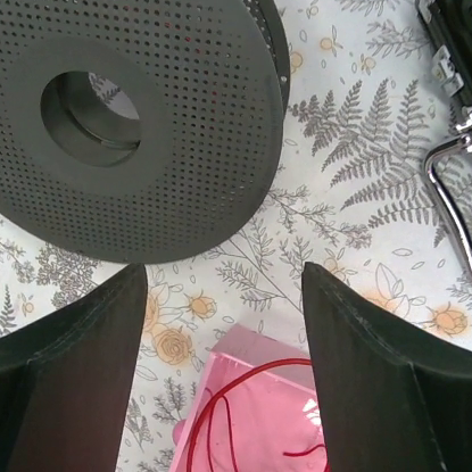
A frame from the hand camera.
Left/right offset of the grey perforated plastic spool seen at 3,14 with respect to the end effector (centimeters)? 10.0 cm to the left
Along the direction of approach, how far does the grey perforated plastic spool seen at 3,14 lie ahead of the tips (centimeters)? approximately 11.6 cm
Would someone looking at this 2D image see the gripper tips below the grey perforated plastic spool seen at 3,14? yes
